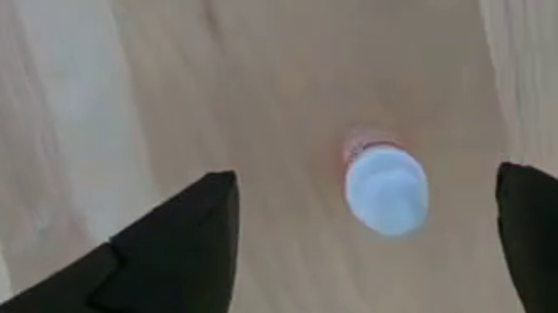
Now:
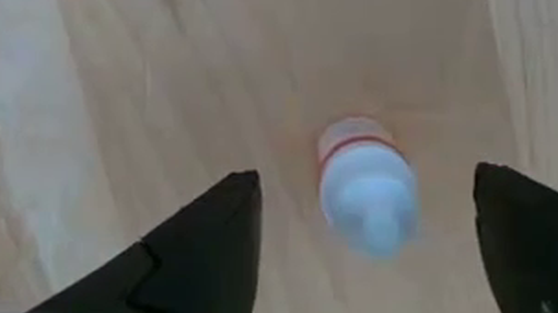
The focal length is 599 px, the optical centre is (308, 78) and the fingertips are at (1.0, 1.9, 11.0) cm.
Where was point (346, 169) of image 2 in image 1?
[367, 168]
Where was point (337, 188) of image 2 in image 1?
[361, 185]
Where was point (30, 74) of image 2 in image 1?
[93, 93]
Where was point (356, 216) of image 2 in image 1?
[376, 209]
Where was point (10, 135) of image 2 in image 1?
[74, 145]
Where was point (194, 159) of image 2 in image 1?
[232, 161]
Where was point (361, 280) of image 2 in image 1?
[380, 267]
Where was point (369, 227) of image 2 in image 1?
[388, 219]
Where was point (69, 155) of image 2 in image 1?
[124, 163]
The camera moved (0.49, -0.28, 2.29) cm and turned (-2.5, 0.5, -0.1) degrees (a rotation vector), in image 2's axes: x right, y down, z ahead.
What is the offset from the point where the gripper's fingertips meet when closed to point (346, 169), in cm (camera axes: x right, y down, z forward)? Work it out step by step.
Match in image 1: (367, 168)
Lens distortion: small
Without the rotation = (367, 168) rotated by (2.5, -0.5, 0.1) degrees = (361, 141)
Disparity in y = 141 - 169 = -28 px
Pixels from centre = 141 - 78 = 63 px
Depth = (focal length · move down - pixels from centre · move ahead) / disparity = (599 · (-0.28) - 63 · 2.29) / (-28) = (-167.72 - 144.27) / (-28) = -311.99 / (-28) = 11.1 cm
Right of the camera = (x - centre x) · depth / focal length = (346 - 308) · 11.1 / 599 = 0.7 cm
Down from the camera = (y - centre y) · depth / focal length = (169 - 78) · 11.1 / 599 = 1.7 cm
From the fingertips = (right, down, depth) - fingertips = (0.7, 1.7, 11.1) - (1.0, 1.9, 11.0) = (-0.3, -0.2, 0.1) cm
Between the fingers? yes
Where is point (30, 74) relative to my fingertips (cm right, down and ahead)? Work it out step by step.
Match in image 1: (93, 93)
Lens distortion: small
Without the rotation = (93, 93) rotated by (2.5, -0.5, 0.1) degrees = (87, 66)
Disparity in x = 87 - 30 = 57 px
Pixels from centre = 87 - 308 = -221 px
Depth = (focal length · move right - pixels from centre · move ahead) / disparity = (599 · 0.49 - (-221) · 2.29) / 57 = (293.51 - (-506.09)) / 57 = 799.6 / 57 = 14.0 cm
Right of the camera = (x - centre x) · depth / focal length = (30 - 308) · 14.0 / 599 = -6.5 cm
Down from the camera = (y - centre y) · depth / focal length = (74 - 78) · 14.0 / 599 = -0.1 cm
From the fingertips = (right, down, depth) - fingertips = (-6.5, -0.1, 14.0) - (1.0, 1.9, 11.0) = (-7.5, -2.0, 3.0) cm
Between the fingers? no
